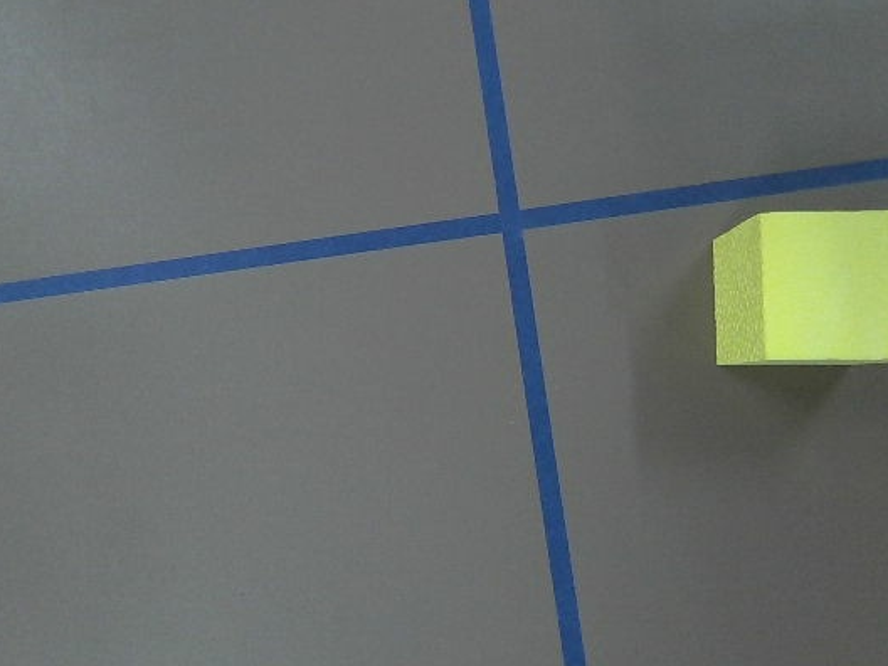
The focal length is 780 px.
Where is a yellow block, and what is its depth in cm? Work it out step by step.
Location: (816, 290)
Opposite edges: (818, 210), (820, 363)
Apparent size = sqrt((820 - 818)^2 + (363 - 210)^2) = 153 px
Actual size: about 6.1 cm
Depth = focal length * actual size / apparent size = 780 * 6.1 / 153 = 31.1 cm
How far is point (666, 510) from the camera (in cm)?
37.0
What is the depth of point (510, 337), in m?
0.38
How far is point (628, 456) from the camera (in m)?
0.37
